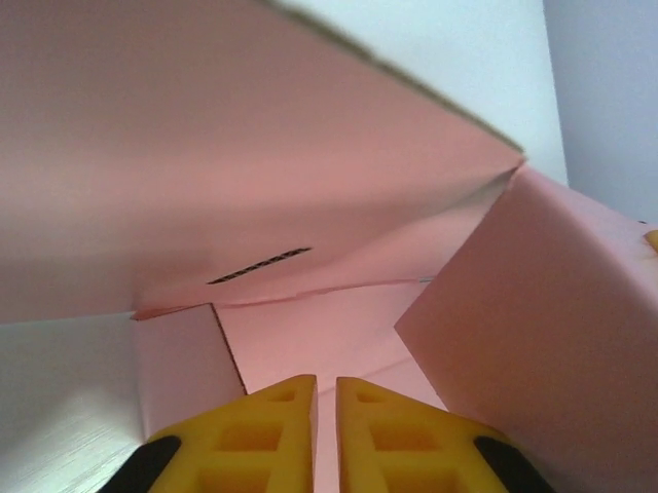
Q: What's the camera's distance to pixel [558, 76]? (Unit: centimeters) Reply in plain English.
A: Pixel [558, 76] sits about 56.1 centimeters away.
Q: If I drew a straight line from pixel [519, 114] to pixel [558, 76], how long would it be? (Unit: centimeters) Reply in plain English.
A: It's about 19.6 centimeters.
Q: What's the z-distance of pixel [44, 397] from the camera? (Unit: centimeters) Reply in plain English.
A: 9.6 centimeters from the camera.
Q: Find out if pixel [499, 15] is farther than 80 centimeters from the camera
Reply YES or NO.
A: NO
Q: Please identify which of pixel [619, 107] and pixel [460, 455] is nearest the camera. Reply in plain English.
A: Pixel [460, 455] is in front.
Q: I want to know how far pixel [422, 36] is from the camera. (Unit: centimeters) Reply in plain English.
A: The camera is 27.0 centimeters from pixel [422, 36].
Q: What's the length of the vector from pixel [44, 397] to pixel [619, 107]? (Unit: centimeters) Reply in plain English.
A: 66.5 centimeters
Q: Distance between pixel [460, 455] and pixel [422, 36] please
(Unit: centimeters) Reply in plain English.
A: 27.6 centimeters or so.
